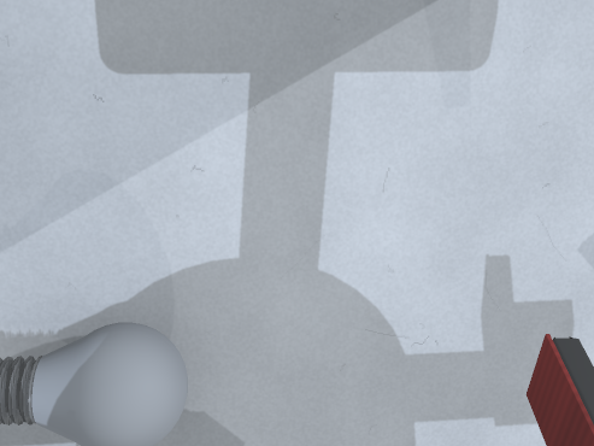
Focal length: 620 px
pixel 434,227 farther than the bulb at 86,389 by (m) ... 0.022
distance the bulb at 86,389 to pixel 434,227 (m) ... 0.071
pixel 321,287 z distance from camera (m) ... 0.125
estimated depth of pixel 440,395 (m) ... 0.134
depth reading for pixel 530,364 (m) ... 0.134
